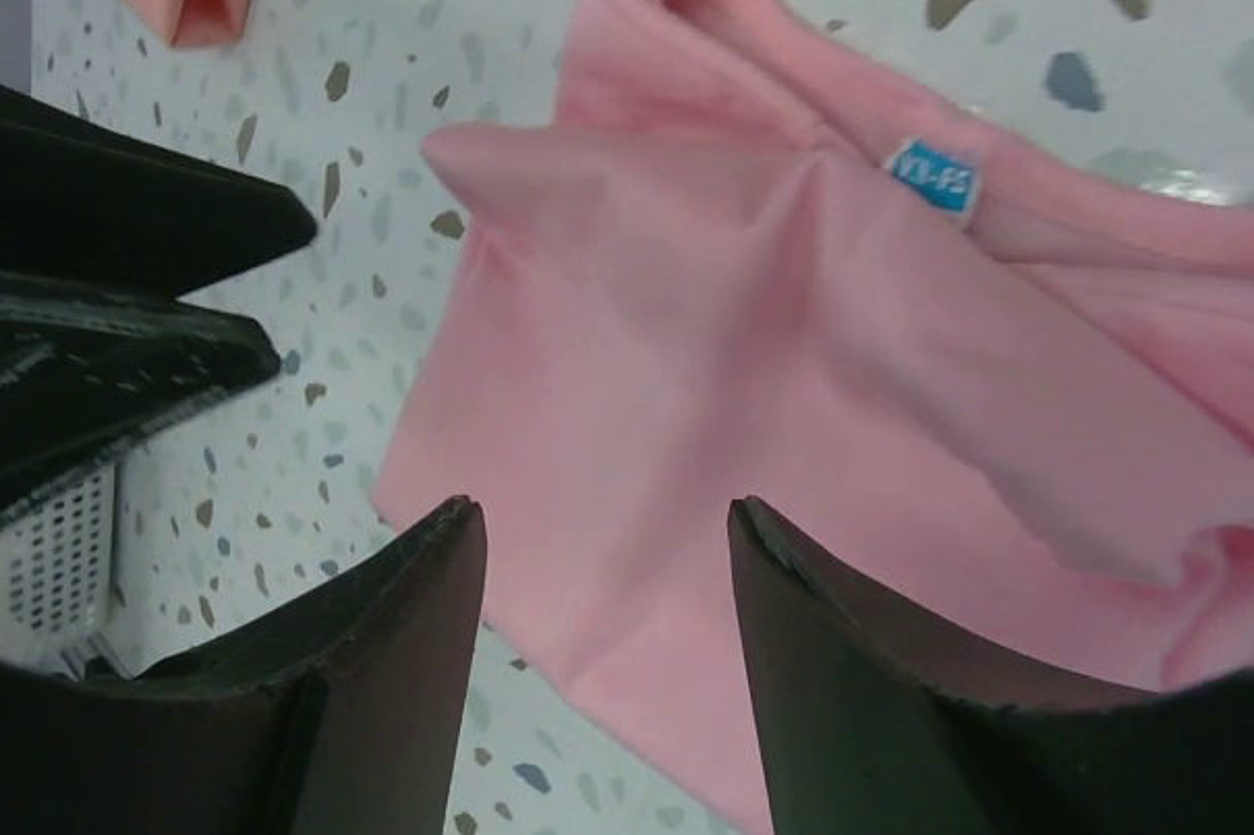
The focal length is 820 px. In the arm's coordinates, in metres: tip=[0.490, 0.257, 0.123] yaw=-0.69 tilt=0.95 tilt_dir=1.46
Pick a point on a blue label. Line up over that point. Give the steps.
Blue label: pixel (942, 181)
Where the gripper would land: (815, 442)
Offset right in the image ≈ 0.029 m
Offset up in the image ≈ 0.068 m
Image right, in the arm's axes = (cos(yaw), sin(yaw)) = (cos(-0.69), sin(-0.69)) = (0.771, -0.637)
Image up, in the arm's axes = (-sin(yaw), cos(yaw)) = (0.637, 0.771)
Move = offset right × image right + offset up × image up = 0.029 × (0.771, -0.637) + 0.068 × (0.637, 0.771) = (0.066, 0.034) m
New position = tip + move = (0.490, 0.257) + (0.066, 0.034) = (0.556, 0.291) m
Distance to move = √(0.066² + 0.034²) = 0.074 m
Lined up before the move (within 0.02 m)? 0.074 ≥ 0.02, so no
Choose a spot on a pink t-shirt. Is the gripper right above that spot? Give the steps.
Pink t-shirt: pixel (707, 311)
Where the gripper would land: (815, 442)
Offset right in the image ≈ -0.018 m
Offset up in the image ≈ 0.036 m
Image right, in the arm's axes = (cos(yaw), sin(yaw)) = (cos(-0.69), sin(-0.69)) = (0.771, -0.637)
Image up, in the arm's axes = (-sin(yaw), cos(yaw)) = (0.637, 0.771)
Move = offset right × image right + offset up × image up = -0.018 × (0.771, -0.637) + 0.036 × (0.637, 0.771) = (0.009, 0.039) m
New position = tip + move = (0.490, 0.257) + (0.009, 0.039) = (0.499, 0.296) m
Distance to move = √(0.009² + 0.039²) = 0.040 m
Lined up (within 0.02 m)? 0.040 ≥ 0.02, so no
